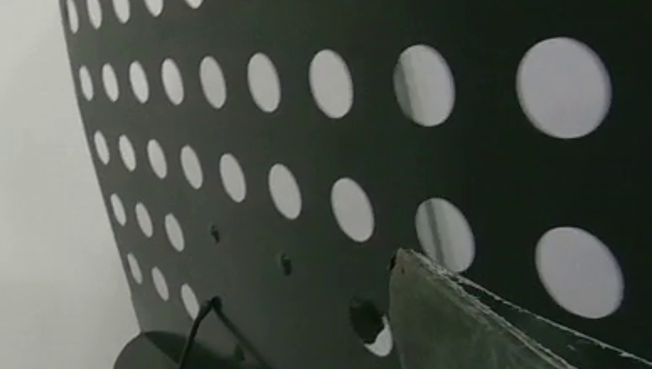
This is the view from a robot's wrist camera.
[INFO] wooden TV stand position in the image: wooden TV stand not visible
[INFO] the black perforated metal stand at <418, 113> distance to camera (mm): 207
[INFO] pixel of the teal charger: not found
